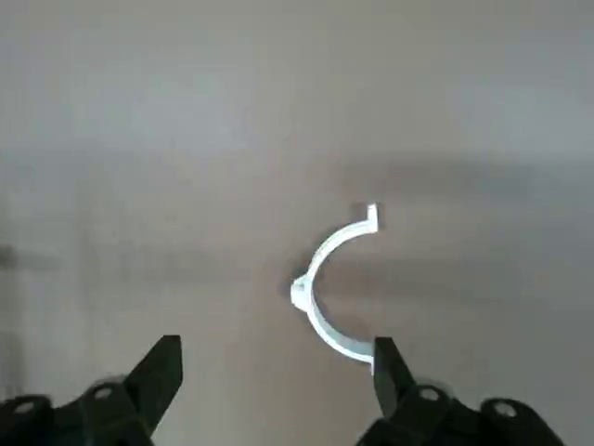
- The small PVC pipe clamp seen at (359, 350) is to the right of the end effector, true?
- Yes
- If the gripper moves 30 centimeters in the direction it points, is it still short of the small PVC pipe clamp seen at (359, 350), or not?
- No
